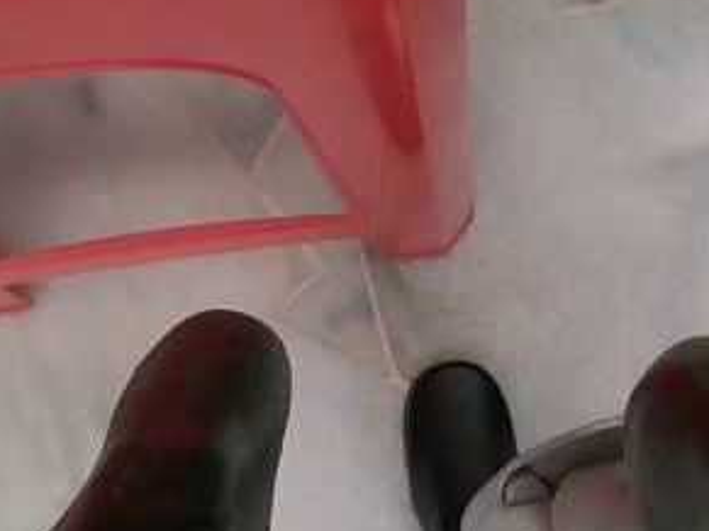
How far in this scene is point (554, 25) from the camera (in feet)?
2.181

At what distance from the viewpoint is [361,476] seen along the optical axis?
649mm

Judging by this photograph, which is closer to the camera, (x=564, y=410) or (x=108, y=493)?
(x=108, y=493)

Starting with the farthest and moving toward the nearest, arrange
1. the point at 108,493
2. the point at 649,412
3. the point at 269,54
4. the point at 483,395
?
the point at 483,395 > the point at 269,54 > the point at 649,412 > the point at 108,493

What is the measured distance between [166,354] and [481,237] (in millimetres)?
570

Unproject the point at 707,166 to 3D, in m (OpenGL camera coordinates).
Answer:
(0.234, 0.065, -0.658)

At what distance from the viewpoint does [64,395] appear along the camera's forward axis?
2.152 ft

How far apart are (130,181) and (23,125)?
7.9 cm

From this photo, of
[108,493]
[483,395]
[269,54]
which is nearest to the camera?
[108,493]

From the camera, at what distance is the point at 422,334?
655mm

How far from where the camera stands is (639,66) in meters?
0.662

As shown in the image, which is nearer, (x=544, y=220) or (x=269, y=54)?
(x=269, y=54)

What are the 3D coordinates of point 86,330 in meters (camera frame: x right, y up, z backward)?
(-0.176, -0.043, -0.658)

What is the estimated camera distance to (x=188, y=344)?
9.8 cm

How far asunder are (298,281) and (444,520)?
0.181 m

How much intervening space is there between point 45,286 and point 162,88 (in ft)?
0.492

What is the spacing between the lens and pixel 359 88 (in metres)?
0.307

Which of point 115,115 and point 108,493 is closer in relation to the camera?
point 108,493

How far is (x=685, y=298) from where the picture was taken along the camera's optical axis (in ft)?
2.142

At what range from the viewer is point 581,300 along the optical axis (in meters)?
0.654

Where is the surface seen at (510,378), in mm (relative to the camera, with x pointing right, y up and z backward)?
(103, -76, -652)

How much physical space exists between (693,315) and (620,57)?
0.177 metres
